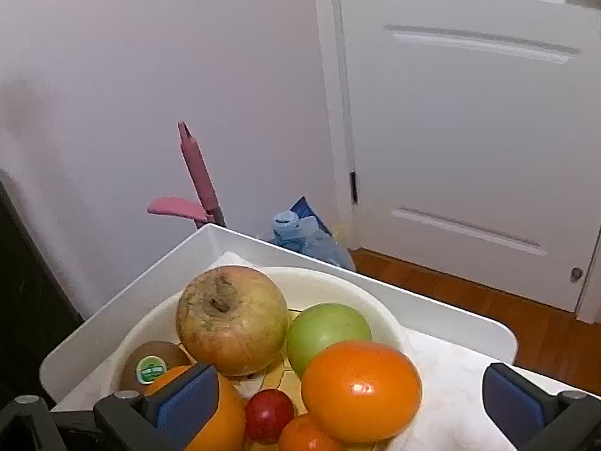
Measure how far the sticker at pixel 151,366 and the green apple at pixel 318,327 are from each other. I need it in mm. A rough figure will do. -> about 107 millimeters
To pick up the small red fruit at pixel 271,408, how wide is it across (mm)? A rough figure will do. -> about 25 millimeters
